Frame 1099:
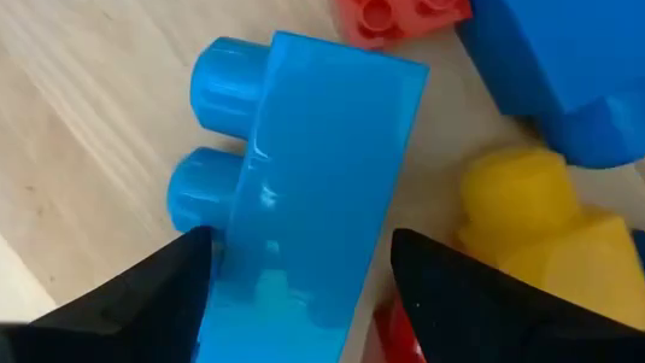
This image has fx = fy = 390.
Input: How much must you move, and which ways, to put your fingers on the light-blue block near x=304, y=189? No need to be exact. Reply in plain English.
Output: Should be 0 centimetres left, 2 centimetres up and 0 centimetres back.
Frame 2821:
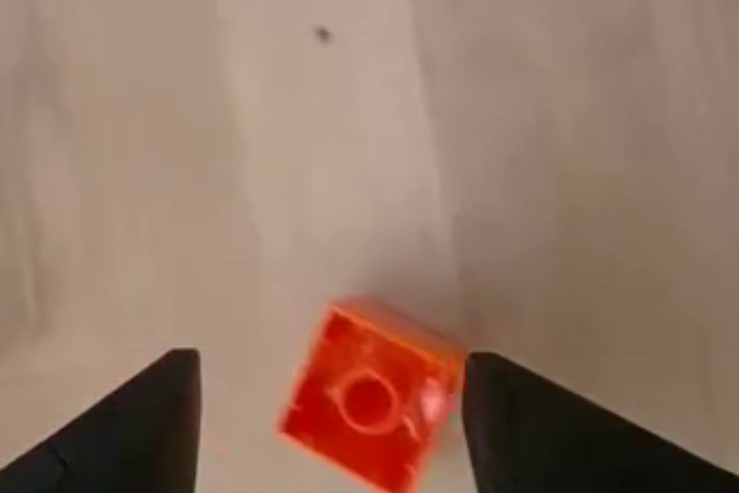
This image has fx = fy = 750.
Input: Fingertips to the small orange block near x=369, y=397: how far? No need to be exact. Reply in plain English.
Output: Close to 5 centimetres.
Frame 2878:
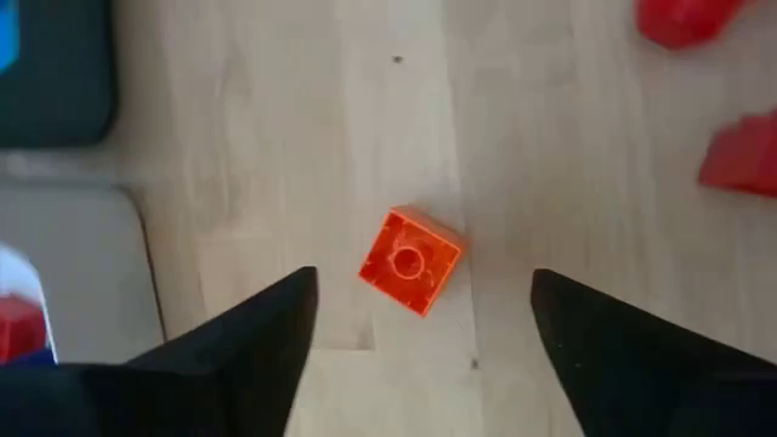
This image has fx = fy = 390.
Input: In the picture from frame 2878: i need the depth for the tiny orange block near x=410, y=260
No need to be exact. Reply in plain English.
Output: Roughly 15 centimetres from the viewpoint.
